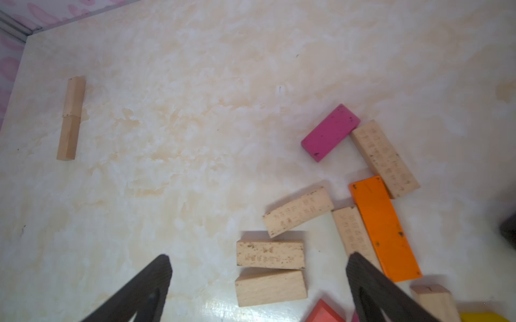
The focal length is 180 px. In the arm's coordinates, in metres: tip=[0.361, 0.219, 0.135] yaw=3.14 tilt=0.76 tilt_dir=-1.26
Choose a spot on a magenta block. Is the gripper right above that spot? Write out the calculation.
Magenta block: at (341, 122)
Where the gripper would land: (286, 235)
Error right in the picture ≈ 0.067 m
Error up in the picture ≈ 0.114 m
Picture right, in the arm's axes = (cos(yaw), sin(yaw)) = (cos(3.14), sin(3.14)) = (-1.000, 0.002)
Picture up, in the arm's axes = (-sin(yaw), cos(yaw)) = (-0.002, -1.000)
Move = error right · picture right + error up · picture up = 0.067 · (-1.000, 0.002) + 0.114 · (-0.002, -1.000) = (-0.067, -0.114) m
Goal = tip + move = (0.361, 0.219) + (-0.067, -0.114) = (0.294, 0.105) m
Distance to move = √((-0.067)² + (-0.114)²) = 0.132 m
Lined up (within 0.02 m)? 0.132 ≥ 0.02, so no
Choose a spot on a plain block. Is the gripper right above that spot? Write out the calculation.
Plain block: at (269, 254)
Where the gripper would land: (286, 235)
Error right in the picture ≈ -0.017 m
Error up in the picture ≈ -0.018 m
Picture right, in the arm's axes = (cos(yaw), sin(yaw)) = (cos(3.14), sin(3.14)) = (-1.000, 0.002)
Picture up, in the arm's axes = (-sin(yaw), cos(yaw)) = (-0.002, -1.000)
Move = error right · picture right + error up · picture up = -0.017 · (-1.000, 0.002) + (-0.018) · (-0.002, -1.000) = (0.017, 0.018) m
Goal = tip + move = (0.361, 0.219) + (0.017, 0.018) = (0.378, 0.237) m
Distance to move = √(0.017² + 0.018²) = 0.025 m
Lined up (within 0.02 m)? 0.025 ≥ 0.02, so no
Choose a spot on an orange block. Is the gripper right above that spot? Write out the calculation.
Orange block: at (400, 266)
Where the gripper would land: (286, 235)
Error right in the picture ≈ 0.104 m
Error up in the picture ≈ -0.020 m
Picture right, in the arm's axes = (cos(yaw), sin(yaw)) = (cos(3.14), sin(3.14)) = (-1.000, 0.002)
Picture up, in the arm's axes = (-sin(yaw), cos(yaw)) = (-0.002, -1.000)
Move = error right · picture right + error up · picture up = 0.104 · (-1.000, 0.002) + (-0.020) · (-0.002, -1.000) = (-0.104, 0.020) m
Goal = tip + move = (0.361, 0.219) + (-0.104, 0.020) = (0.257, 0.239) m
Distance to move = √((-0.104)² + 0.020²) = 0.106 m
Lined up (within 0.02 m)? 0.106 ≥ 0.02, so no
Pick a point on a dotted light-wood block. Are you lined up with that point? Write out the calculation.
Dotted light-wood block: at (386, 163)
Where the gripper would land: (286, 235)
Error right in the picture ≈ 0.104 m
Error up in the picture ≈ 0.069 m
Picture right, in the arm's axes = (cos(yaw), sin(yaw)) = (cos(3.14), sin(3.14)) = (-1.000, 0.002)
Picture up, in the arm's axes = (-sin(yaw), cos(yaw)) = (-0.002, -1.000)
Move = error right · picture right + error up · picture up = 0.104 · (-1.000, 0.002) + 0.069 · (-0.002, -1.000) = (-0.104, -0.069) m
Goal = tip + move = (0.361, 0.219) + (-0.104, -0.069) = (0.257, 0.150) m
Distance to move = √((-0.104)² + (-0.069)²) = 0.125 m
Lined up (within 0.02 m)? 0.125 ≥ 0.02, so no
